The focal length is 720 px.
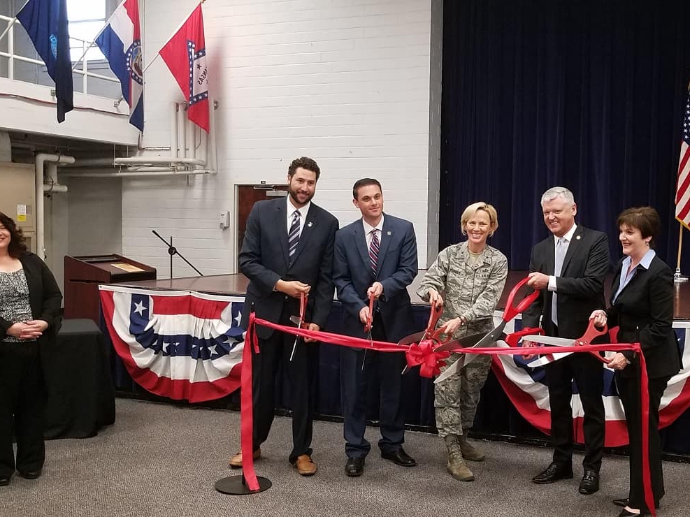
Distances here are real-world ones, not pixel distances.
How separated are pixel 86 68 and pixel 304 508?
6.48m

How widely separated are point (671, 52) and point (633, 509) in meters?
5.38

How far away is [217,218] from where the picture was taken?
8.20 meters

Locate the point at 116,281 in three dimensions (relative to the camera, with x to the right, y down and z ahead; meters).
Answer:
(-1.81, 0.19, 5.79)

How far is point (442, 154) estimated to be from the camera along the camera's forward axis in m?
7.70

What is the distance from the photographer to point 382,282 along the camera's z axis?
3.41 m

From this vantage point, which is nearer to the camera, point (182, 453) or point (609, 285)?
point (182, 453)

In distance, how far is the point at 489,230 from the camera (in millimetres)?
3337

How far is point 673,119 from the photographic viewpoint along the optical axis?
699 centimetres

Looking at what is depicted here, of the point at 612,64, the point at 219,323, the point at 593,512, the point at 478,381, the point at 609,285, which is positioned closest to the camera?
the point at 593,512

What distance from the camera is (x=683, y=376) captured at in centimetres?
367

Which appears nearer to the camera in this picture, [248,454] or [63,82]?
[248,454]

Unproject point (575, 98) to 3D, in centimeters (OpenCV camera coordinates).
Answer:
(234, -163, 728)

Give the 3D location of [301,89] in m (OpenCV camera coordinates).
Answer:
(-0.46, -1.80, 7.71)

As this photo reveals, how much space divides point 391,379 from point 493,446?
858 millimetres

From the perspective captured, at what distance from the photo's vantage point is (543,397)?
3945 millimetres

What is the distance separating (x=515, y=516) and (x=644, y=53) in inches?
217

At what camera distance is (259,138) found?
795cm

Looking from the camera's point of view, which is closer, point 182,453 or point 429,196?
point 182,453

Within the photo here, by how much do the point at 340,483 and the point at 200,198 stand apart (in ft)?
17.8

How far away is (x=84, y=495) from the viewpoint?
127 inches

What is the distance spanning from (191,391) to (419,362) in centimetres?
227

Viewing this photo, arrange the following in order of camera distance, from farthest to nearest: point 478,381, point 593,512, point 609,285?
point 609,285
point 478,381
point 593,512
